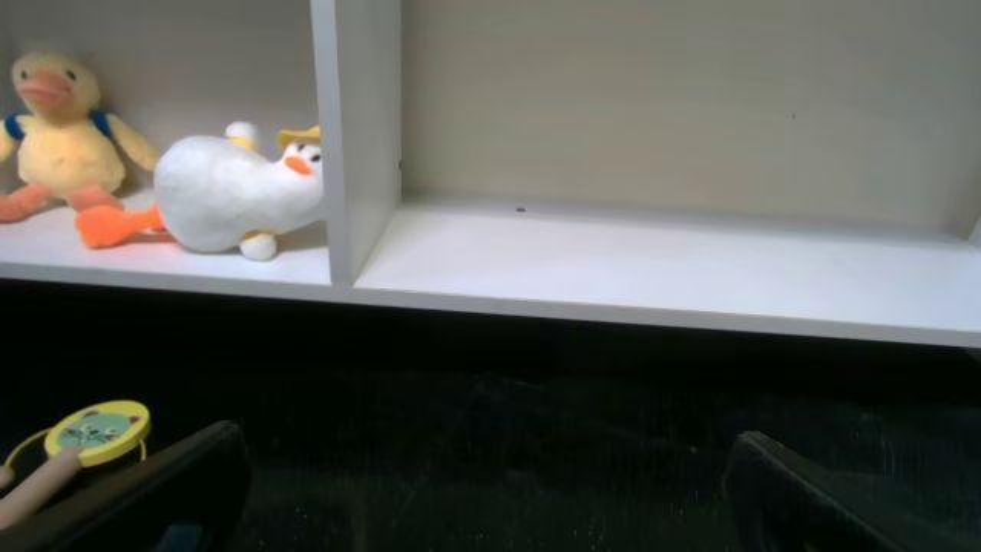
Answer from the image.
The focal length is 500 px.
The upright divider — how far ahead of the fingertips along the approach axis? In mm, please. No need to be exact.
235
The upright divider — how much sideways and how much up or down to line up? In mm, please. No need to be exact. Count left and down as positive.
85, -5
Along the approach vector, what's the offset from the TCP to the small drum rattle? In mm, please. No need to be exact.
133
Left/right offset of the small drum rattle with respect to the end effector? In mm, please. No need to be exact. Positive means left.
229
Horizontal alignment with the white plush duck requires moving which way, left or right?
left
